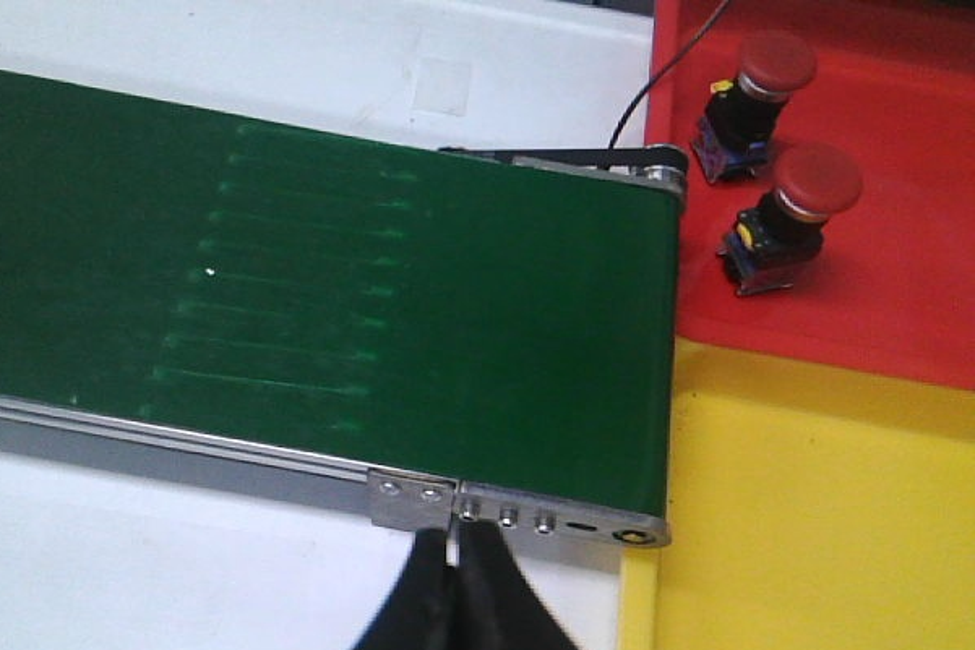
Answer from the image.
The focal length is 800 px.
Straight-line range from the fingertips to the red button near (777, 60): 360mm.
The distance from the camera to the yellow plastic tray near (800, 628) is 343mm.
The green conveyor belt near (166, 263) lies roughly 246mm from the fingertips.
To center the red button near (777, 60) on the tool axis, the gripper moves 152mm right and 74mm up.
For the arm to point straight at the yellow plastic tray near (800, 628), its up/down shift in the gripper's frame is 152mm down.
